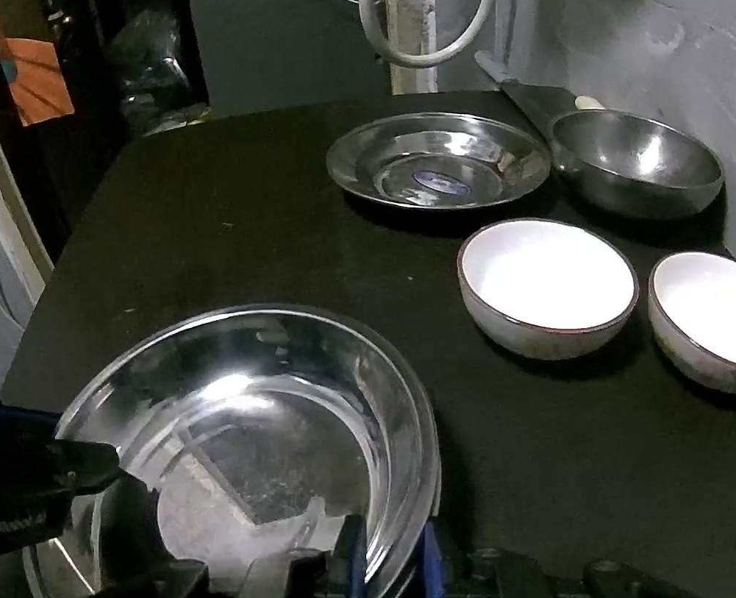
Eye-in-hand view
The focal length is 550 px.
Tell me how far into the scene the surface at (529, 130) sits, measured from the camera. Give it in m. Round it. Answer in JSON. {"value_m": 0.47}
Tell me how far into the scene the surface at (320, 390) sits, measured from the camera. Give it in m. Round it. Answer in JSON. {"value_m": 0.22}
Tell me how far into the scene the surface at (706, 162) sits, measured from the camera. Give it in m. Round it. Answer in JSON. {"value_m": 0.32}
